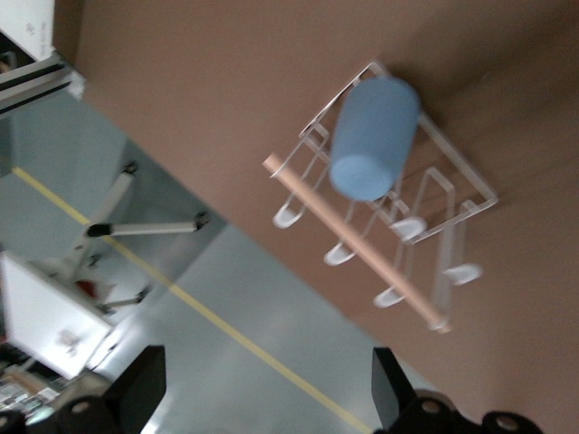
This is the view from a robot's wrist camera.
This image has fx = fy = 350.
Which has more distance from the camera: point column 115, row 153 or the wooden dowel @ column 355, row 244? Answer in a sentence.
I'd go with point column 115, row 153.
Which has more distance from the camera: point column 260, row 30 or point column 179, row 113? Answer in a sentence.
I'd go with point column 179, row 113.
Which has more distance from the camera: point column 378, row 287 or point column 84, row 210? Answer in a sentence.
I'd go with point column 84, row 210.
What's the camera depth reading for point column 391, row 105? Answer in a sentence.
I'd estimate 12.5 in.
